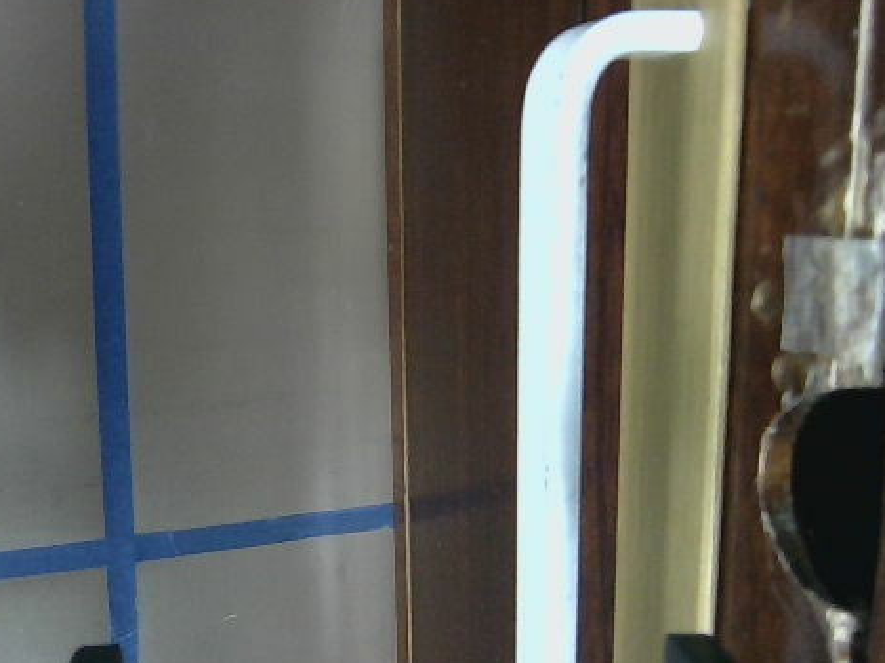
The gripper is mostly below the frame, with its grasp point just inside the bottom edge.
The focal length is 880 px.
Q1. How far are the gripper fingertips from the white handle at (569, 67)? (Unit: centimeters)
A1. Around 11.2 centimeters

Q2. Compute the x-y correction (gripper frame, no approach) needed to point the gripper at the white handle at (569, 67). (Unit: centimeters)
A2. Right: 3.3 centimeters; up: 10.7 centimeters

